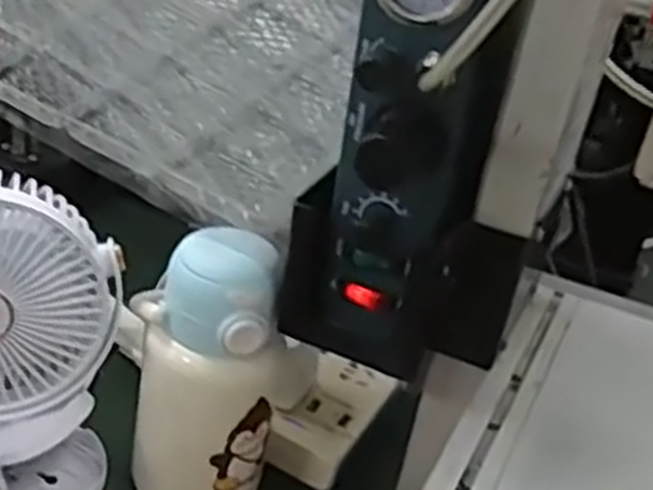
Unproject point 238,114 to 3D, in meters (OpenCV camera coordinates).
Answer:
(-0.061, -0.085, 0.585)

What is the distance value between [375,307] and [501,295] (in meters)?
0.062

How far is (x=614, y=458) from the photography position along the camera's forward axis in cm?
45.2

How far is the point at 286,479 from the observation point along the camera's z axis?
0.590 meters

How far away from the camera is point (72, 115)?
1.741ft

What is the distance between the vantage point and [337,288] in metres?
0.492

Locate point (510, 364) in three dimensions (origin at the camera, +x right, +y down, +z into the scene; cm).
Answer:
(9.1, 6.3, 50.7)

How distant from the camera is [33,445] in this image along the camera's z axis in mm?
514

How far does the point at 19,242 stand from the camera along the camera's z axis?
0.507m

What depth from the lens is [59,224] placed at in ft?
1.621

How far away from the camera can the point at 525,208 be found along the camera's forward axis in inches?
17.82

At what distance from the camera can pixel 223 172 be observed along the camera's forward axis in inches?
20.87

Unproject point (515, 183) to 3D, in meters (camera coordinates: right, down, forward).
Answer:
(0.083, -0.029, 0.450)
